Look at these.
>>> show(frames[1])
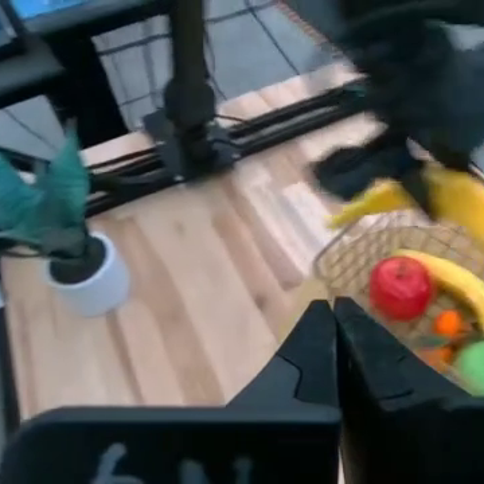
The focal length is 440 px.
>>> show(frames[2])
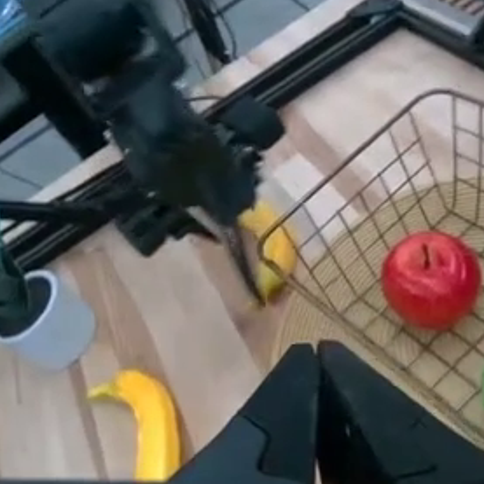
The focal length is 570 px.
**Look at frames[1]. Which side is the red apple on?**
Right

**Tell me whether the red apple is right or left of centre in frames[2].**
Right

